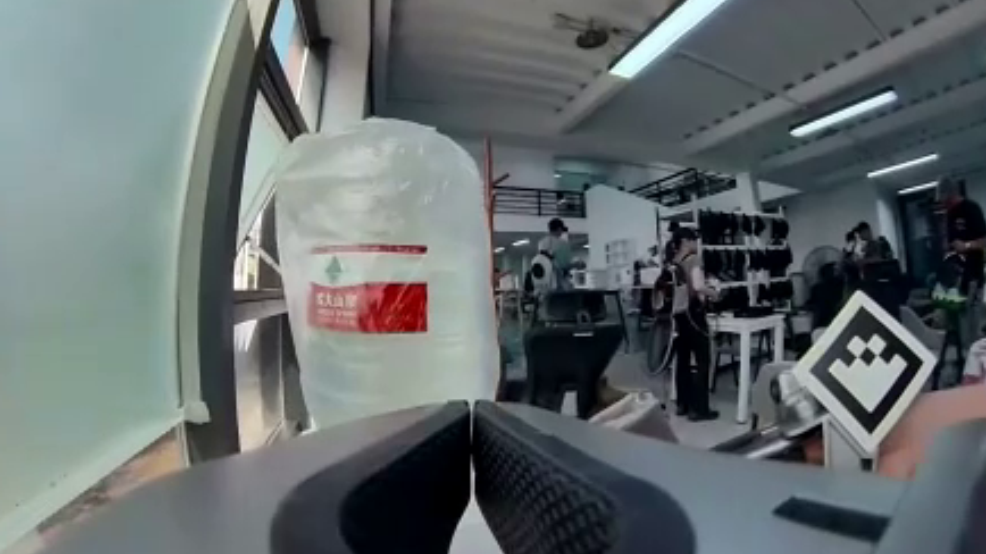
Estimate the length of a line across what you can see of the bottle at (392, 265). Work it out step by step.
True span ≈ 27.3 cm
Endpoints: (282, 284), (488, 249)
Apparent span = √((488 − 282)² + (284 − 249)²) = 209 px
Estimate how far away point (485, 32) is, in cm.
225.7
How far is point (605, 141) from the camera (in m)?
3.582
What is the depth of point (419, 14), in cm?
207.3
